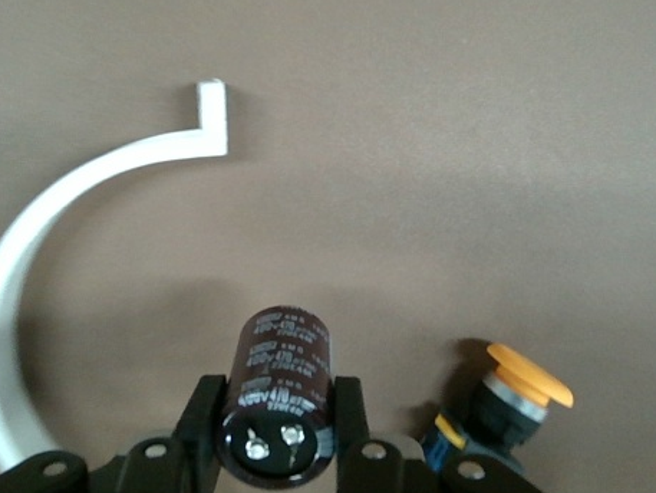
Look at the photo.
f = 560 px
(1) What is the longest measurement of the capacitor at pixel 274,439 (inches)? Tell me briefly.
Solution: The estimate for the length of the capacitor at pixel 274,439 is 2.0 in.
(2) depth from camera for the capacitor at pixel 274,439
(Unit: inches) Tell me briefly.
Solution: In camera coordinates, the capacitor at pixel 274,439 has a depth of 5.2 in.
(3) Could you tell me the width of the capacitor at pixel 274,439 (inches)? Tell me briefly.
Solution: The width of the capacitor at pixel 274,439 is 1.0 in.
